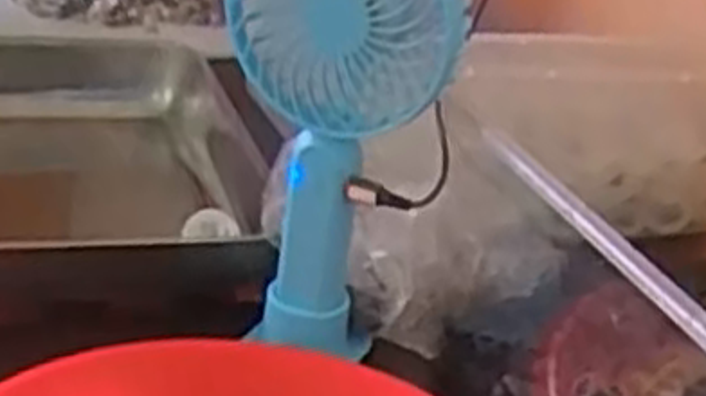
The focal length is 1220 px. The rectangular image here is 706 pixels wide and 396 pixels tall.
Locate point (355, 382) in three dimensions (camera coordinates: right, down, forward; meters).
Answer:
(0.001, 0.081, 0.535)

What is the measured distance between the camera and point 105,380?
53.2cm

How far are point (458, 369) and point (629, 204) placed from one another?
0.682 feet

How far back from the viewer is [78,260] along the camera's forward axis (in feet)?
1.906

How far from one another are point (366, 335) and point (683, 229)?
0.861ft

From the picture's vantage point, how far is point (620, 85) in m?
0.712

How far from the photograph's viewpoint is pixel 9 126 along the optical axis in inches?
30.32

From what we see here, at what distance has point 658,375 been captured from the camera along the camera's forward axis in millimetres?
547

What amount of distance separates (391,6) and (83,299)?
0.708ft

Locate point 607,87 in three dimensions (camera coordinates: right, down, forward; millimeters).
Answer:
(149, -65, 710)

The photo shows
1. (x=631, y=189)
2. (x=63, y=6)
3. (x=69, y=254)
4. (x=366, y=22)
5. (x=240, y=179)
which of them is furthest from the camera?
(x=63, y=6)

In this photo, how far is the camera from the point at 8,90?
774 mm

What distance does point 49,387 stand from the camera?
1.698 feet

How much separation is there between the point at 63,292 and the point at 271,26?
0.167 metres

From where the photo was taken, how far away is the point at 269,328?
58.0cm

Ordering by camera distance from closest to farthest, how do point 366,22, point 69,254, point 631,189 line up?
point 366,22 → point 69,254 → point 631,189

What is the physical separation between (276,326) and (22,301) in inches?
4.69

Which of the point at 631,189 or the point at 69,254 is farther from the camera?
the point at 631,189

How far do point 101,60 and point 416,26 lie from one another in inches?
13.34

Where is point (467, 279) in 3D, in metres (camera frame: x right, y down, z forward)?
(0.060, 0.043, 0.632)

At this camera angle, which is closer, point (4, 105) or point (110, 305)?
point (110, 305)

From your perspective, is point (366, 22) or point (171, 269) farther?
point (171, 269)

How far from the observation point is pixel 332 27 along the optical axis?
1.729 ft
